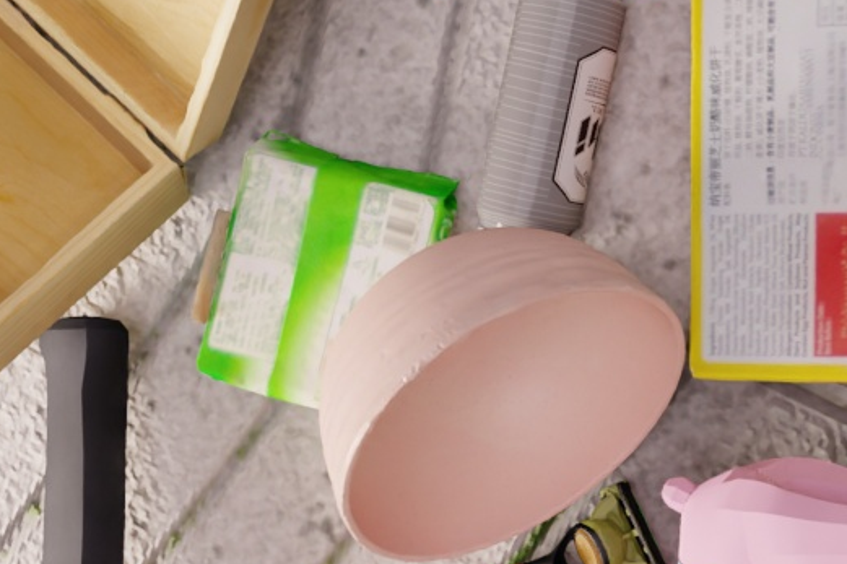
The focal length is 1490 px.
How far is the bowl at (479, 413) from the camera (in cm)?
58.4
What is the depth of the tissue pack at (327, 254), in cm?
64.4
